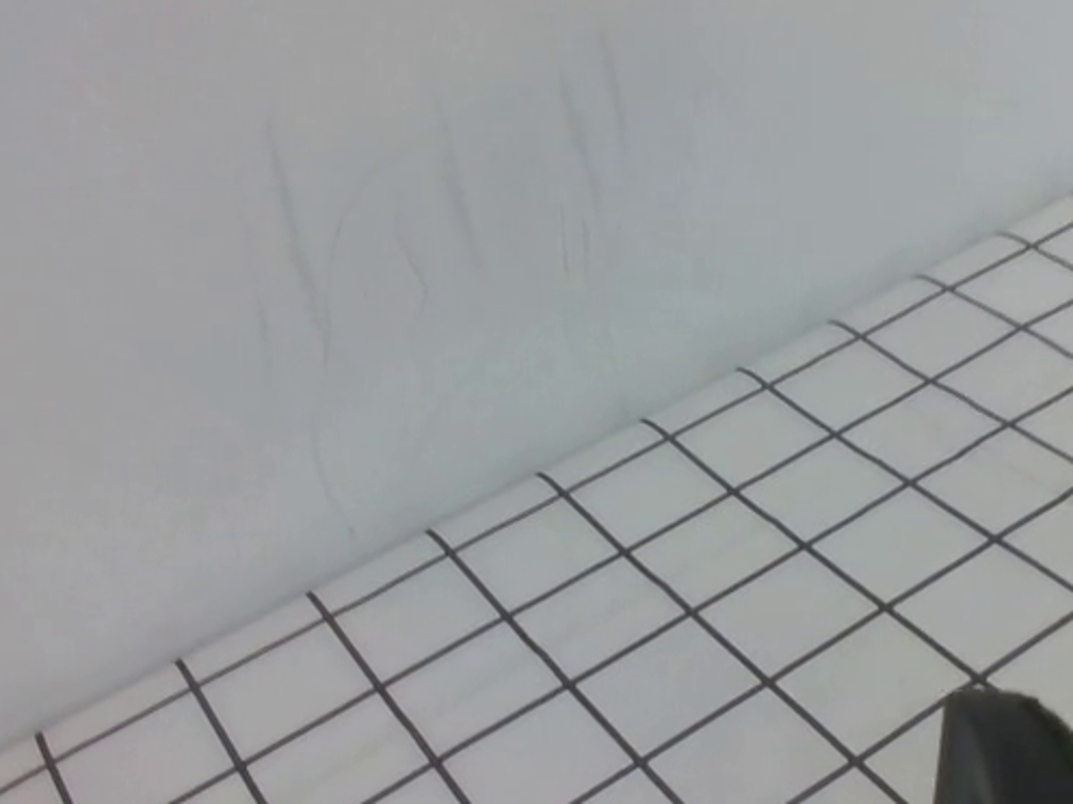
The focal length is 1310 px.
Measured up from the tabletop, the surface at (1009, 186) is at 1.7 cm.
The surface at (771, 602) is 0.0 cm above the tabletop.
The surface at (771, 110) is 9.8 cm above the tabletop.
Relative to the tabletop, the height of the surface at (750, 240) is 5.1 cm.
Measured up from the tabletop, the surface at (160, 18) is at 19.5 cm.
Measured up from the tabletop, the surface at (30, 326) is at 12.8 cm.
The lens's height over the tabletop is 30.4 cm.
